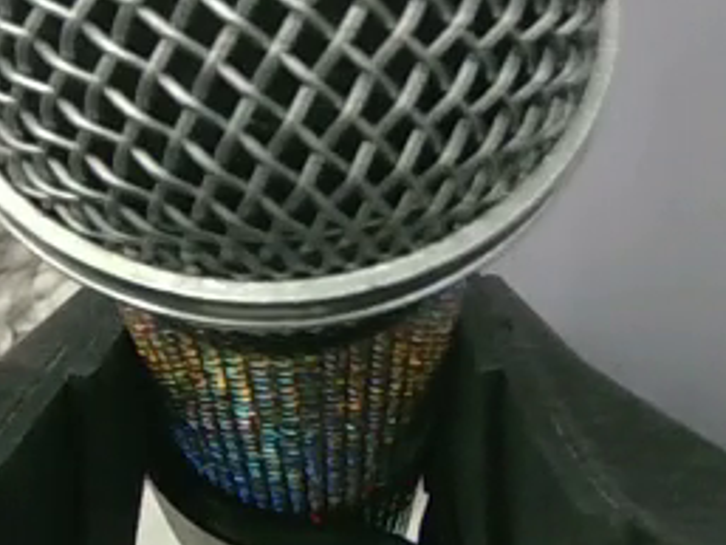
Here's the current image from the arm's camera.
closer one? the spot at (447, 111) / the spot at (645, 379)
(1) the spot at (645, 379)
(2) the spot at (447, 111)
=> (2)
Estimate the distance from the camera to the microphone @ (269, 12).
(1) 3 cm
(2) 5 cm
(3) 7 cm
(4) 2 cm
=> (3)
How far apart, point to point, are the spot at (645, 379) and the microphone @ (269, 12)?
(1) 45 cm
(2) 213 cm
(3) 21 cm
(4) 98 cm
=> (1)
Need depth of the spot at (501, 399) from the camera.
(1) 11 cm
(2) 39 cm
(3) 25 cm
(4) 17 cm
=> (1)
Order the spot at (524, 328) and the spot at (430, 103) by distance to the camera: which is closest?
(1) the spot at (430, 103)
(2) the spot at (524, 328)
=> (1)
